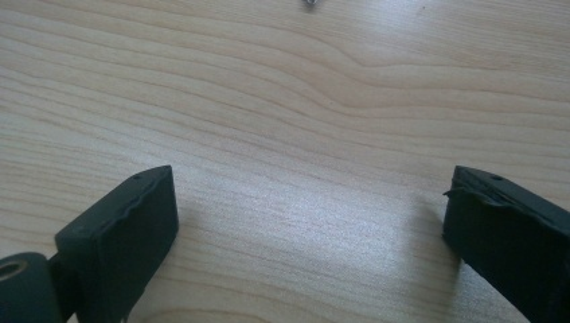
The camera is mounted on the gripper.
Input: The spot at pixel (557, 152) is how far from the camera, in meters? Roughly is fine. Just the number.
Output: 0.11
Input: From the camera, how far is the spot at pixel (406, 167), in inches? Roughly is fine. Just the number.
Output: 4
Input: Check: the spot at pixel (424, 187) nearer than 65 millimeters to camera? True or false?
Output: False.
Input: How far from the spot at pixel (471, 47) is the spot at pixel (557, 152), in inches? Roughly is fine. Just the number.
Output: 2
